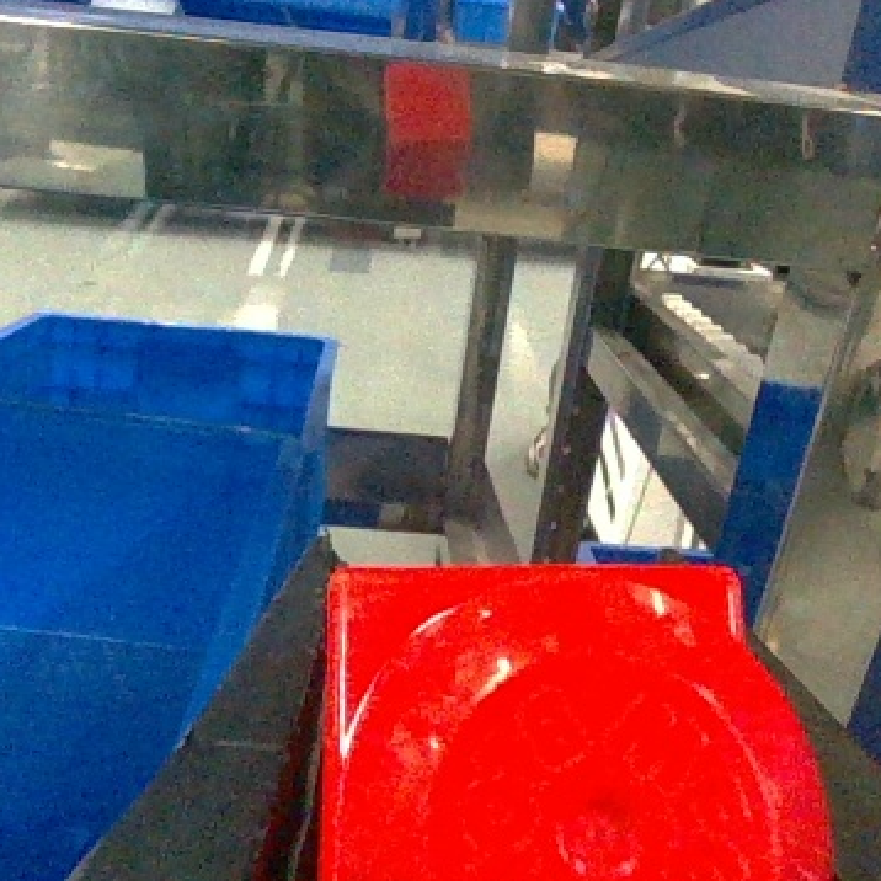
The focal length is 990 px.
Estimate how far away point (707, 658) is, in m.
0.066
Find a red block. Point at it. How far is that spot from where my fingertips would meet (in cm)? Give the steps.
Where the fingertips would meet: at (489, 573), depth ~ 10.1 cm
Red block: at (562, 746), depth ~ 6.2 cm
Ahead = object depth - fingertip depth = 6.2 - 10.1 = -3.9 cm
Right of the fingertips ~ 0.1 cm
Down from the fingertips ~ 0.2 cm
Distance = sqrt(ahead**2 + right**2 + down**2) = sqrt((-3.9)**2 + 0.1**2 + 0.2**2) = 3.9 cm
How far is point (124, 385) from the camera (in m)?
1.088
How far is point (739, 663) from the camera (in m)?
0.067
